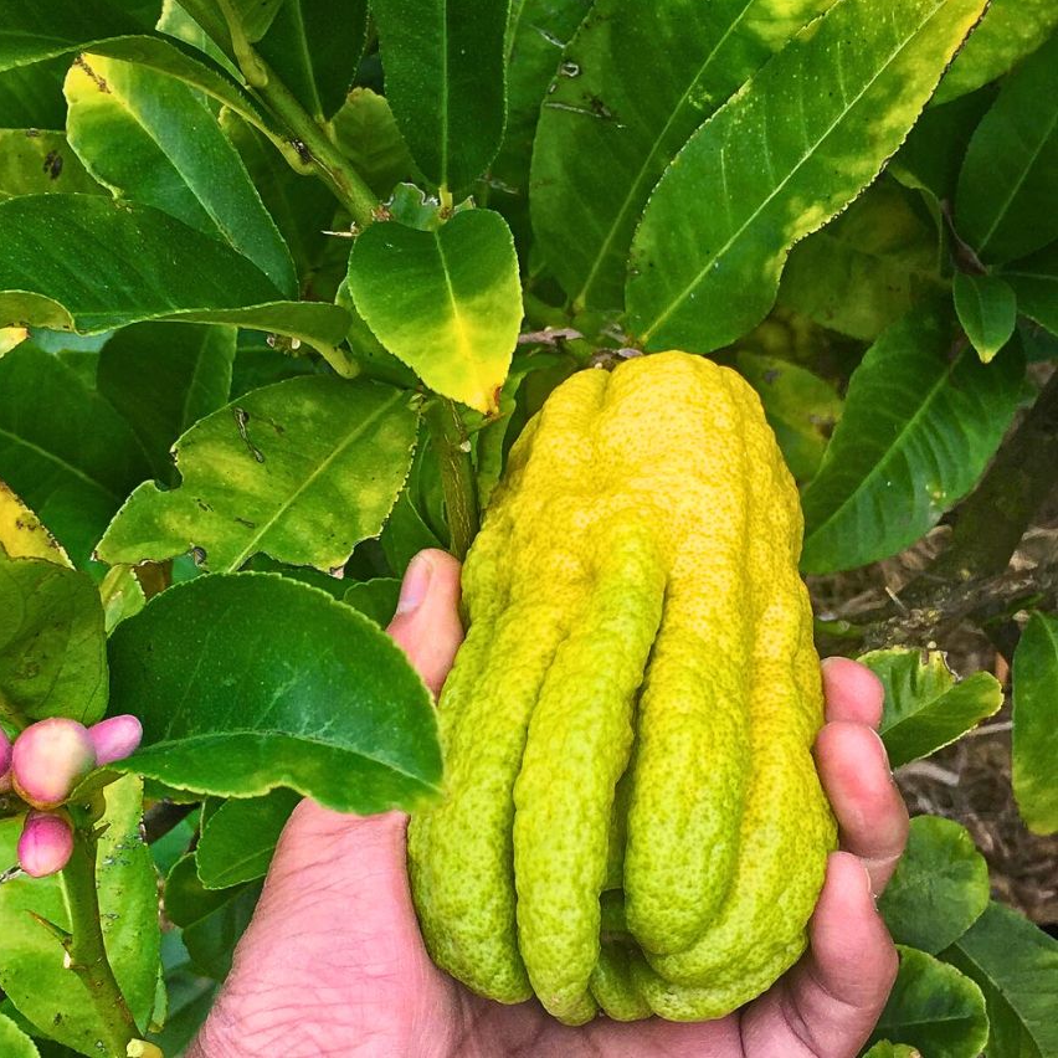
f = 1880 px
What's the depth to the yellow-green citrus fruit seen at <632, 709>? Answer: 42.0 cm
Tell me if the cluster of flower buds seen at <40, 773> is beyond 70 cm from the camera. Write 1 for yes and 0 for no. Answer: 0
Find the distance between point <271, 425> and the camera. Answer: 44.9 cm
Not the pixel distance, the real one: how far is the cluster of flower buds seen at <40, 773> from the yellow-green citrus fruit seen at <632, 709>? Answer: 13.3 cm
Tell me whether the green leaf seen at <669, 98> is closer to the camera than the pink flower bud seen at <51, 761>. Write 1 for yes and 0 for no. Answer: 0
